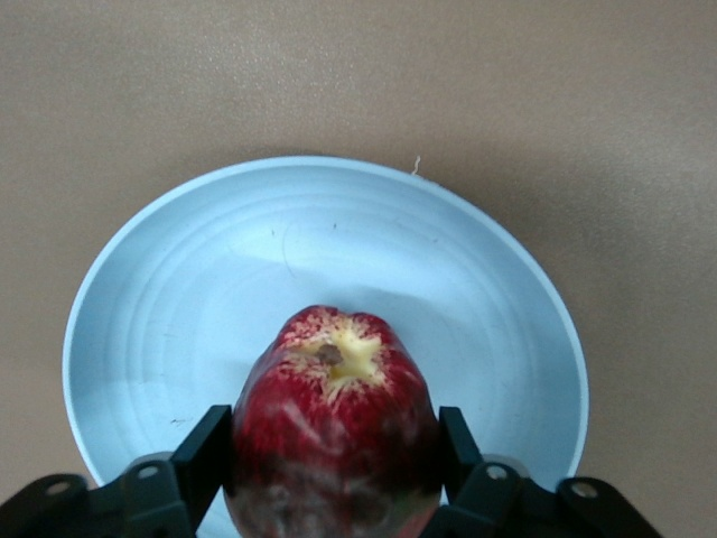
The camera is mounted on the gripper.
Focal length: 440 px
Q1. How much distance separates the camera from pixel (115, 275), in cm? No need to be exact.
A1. 15 centimeters

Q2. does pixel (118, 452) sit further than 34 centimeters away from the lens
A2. No

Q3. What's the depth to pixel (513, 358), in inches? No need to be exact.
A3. 7 inches

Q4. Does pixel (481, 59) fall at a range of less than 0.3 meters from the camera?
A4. Yes

